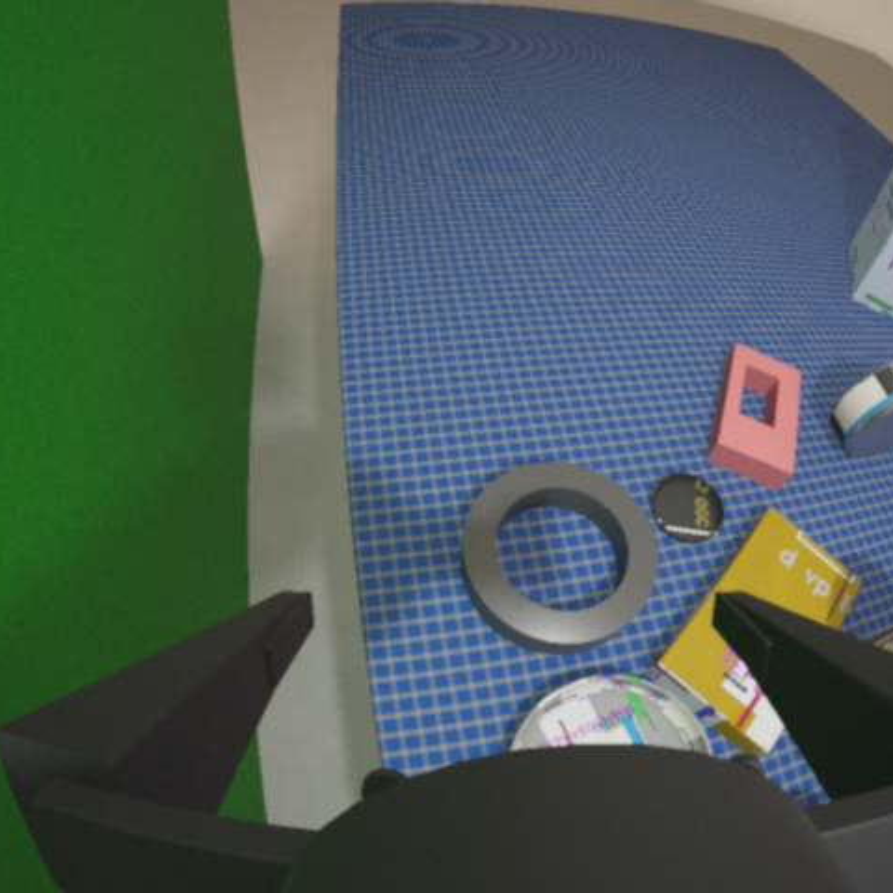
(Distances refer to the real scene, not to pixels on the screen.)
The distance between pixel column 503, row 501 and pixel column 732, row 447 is 163 mm.
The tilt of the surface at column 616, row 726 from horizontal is 0 deg.
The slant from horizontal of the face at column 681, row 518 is 0 deg.
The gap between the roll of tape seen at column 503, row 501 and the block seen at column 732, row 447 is 82 mm.
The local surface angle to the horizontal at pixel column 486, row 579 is 0 deg.
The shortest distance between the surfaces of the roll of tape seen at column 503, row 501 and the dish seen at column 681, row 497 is 15 mm.
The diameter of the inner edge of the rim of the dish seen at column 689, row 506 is 48 mm.
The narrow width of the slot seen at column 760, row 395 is 29 mm.
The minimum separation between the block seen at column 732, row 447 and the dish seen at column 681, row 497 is 24 mm.
